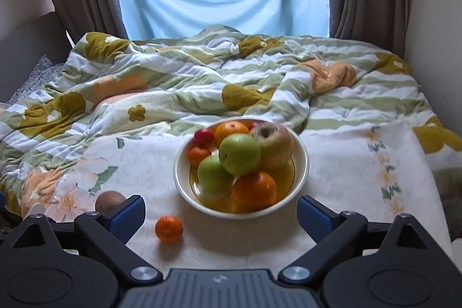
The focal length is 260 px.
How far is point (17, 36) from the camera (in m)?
1.063
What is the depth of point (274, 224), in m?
0.322
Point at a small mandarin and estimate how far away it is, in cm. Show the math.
Pixel: (168, 228)
Edges: (153, 230), (183, 230)
Size in pixels = 183 - 153 = 30 px
Real size ~ 3.8 cm
Distance from the camera = focal length * real size / size in pixels = 260 * 3.8 / 30 = 32.9 cm
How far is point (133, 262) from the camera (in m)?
0.062
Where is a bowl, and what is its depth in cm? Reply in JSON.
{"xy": [300, 167], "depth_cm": 35.8}
